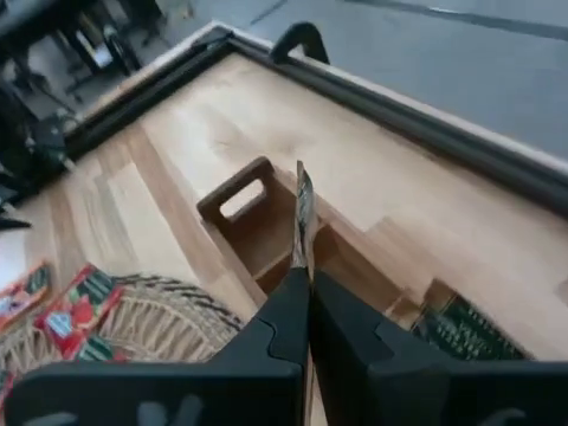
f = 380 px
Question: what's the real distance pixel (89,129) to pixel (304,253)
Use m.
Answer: My estimate is 0.587 m.

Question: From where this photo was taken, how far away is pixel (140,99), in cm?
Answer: The camera is 58.4 cm from pixel (140,99).

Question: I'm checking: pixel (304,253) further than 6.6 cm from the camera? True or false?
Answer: true

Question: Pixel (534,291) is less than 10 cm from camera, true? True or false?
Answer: false

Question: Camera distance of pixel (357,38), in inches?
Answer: Estimated at 85.8 in.

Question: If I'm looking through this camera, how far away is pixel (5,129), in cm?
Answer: About 51.8 cm.

